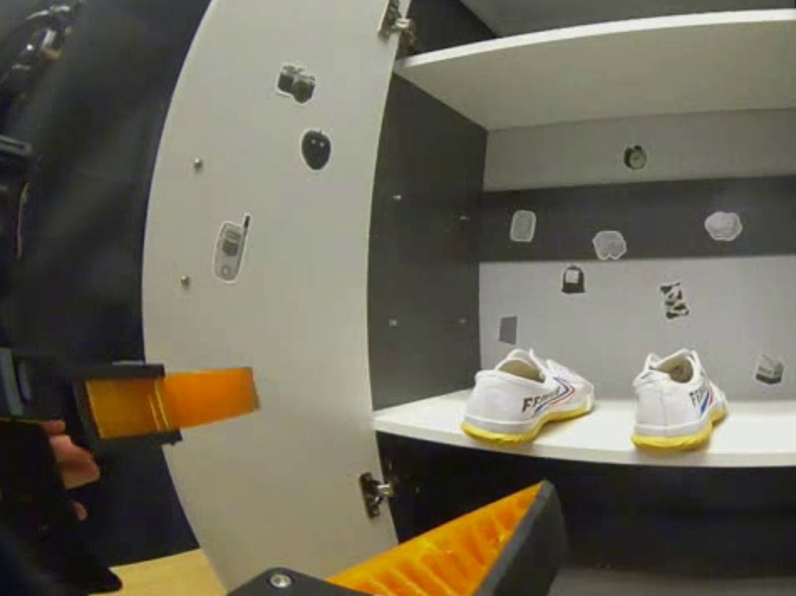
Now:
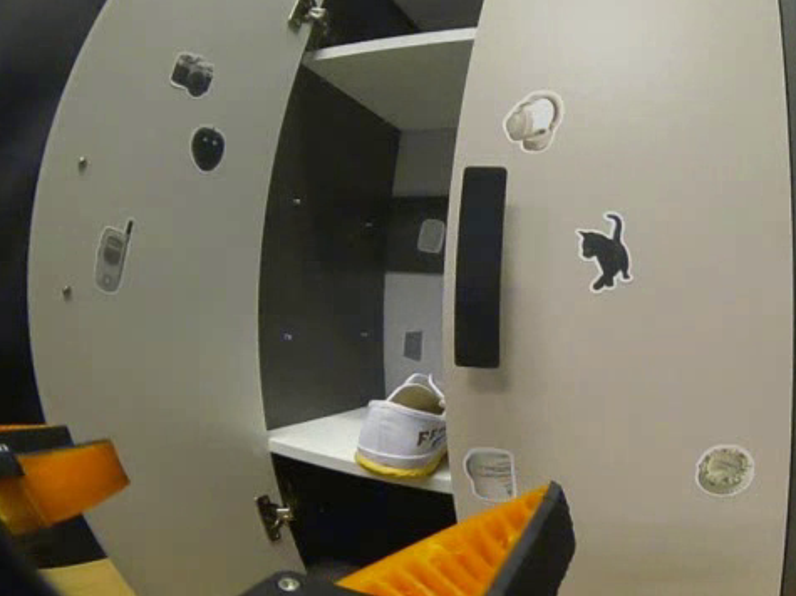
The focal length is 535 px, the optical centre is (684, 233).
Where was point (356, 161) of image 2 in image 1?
[448, 159]
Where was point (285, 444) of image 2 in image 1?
[391, 422]
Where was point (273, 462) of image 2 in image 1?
[378, 440]
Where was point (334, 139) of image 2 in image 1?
[426, 140]
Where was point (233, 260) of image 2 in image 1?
[342, 250]
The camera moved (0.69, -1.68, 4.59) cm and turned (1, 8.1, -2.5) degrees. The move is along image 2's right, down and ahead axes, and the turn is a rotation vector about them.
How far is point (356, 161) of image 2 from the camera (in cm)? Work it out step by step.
Match in image 1: (448, 159)
Lens distortion: too large to triangulate
Estimated depth ~ 60.2 cm
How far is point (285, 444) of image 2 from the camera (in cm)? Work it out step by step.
Match in image 1: (391, 422)
Lens distortion: too large to triangulate
Estimated depth ~ 38.1 cm
